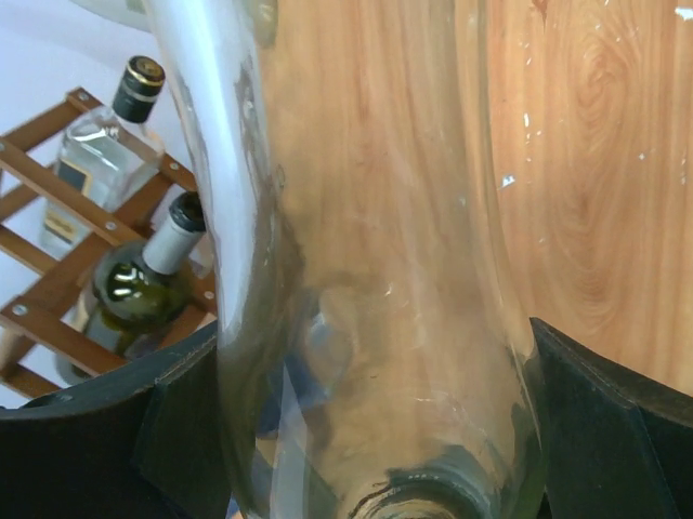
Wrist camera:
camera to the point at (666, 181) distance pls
The point at (666, 181) appears at a camera distance of 23.7 centimetres.

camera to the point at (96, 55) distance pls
The point at (96, 55) appears at a camera distance of 61.4 centimetres.

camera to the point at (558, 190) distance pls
The point at (558, 190) appears at a camera distance of 28.4 centimetres.

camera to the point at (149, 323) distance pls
The point at (149, 323) appears at a camera distance of 38.8 centimetres.

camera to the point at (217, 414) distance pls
The point at (217, 414) appears at a camera distance of 10.9 centimetres.

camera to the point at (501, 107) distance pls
The point at (501, 107) appears at a camera distance of 31.4 centimetres.

